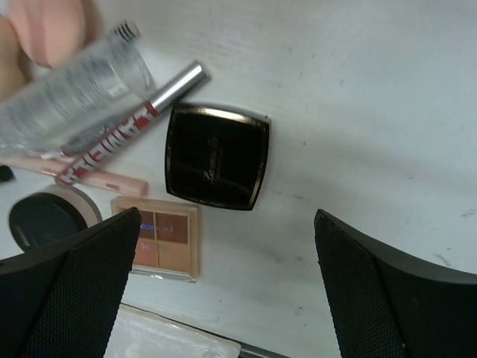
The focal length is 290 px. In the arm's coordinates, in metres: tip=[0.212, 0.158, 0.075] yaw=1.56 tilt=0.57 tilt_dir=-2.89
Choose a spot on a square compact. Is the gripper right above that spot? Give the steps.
Square compact: pixel (168, 242)
Spot straight below the gripper: (241, 183)
Offset right in the picture ≈ -0.061 m
Offset up in the picture ≈ -0.059 m
Picture right, in the arm's axes = (cos(yaw), sin(yaw)) = (cos(1.56), sin(1.56)) = (0.011, 1.000)
Picture up, in the arm's axes = (-sin(yaw), cos(yaw)) = (-1.000, 0.011)
Move = offset right × picture right + offset up × picture up = -0.061 × (0.011, 1.000) + (-0.059) × (-1.000, 0.011) = (0.058, -0.062) m
New position = tip + move = (0.212, 0.158) + (0.058, -0.062) = (0.270, 0.096) m
Length of the move = √(0.058² + (-0.062)²) = 0.085 m
Lined up (within 0.02 m)? 0.085 ≥ 0.02, so no
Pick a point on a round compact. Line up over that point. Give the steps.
Round compact: pixel (54, 214)
Spot straight below the gripper: (241, 183)
Offset right in the picture ≈ -0.141 m
Offset up in the picture ≈ -0.032 m
Picture right, in the arm's axes = (cos(yaw), sin(yaw)) = (cos(1.56), sin(1.56)) = (0.011, 1.000)
Picture up, in the arm's axes = (-sin(yaw), cos(yaw)) = (-1.000, 0.011)
Move = offset right × picture right + offset up × picture up = -0.141 × (0.011, 1.000) + (-0.032) × (-1.000, 0.011) = (0.030, -0.141) m
New position = tip + move = (0.212, 0.158) + (0.030, -0.141) = (0.242, 0.017) m
Length of the move = √(0.030² + (-0.141)²) = 0.144 m
Already lined up (within 0.02 m)? 0.144 ≥ 0.02, so no
